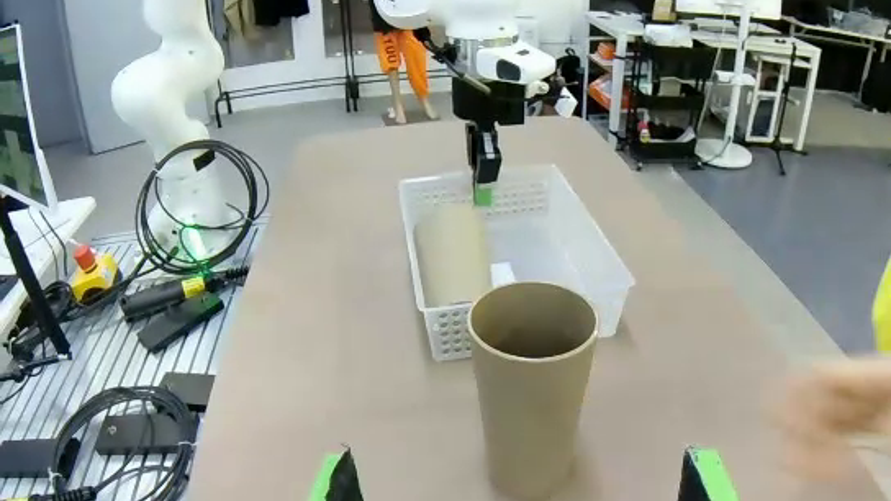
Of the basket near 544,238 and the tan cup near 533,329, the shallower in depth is the tan cup.
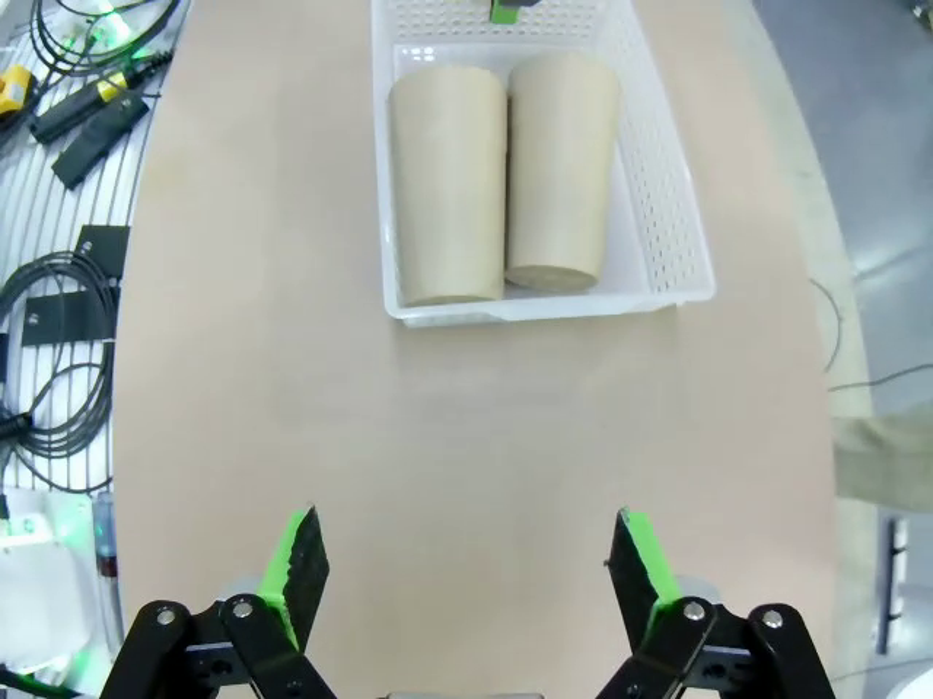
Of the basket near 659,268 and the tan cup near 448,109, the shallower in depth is the tan cup.
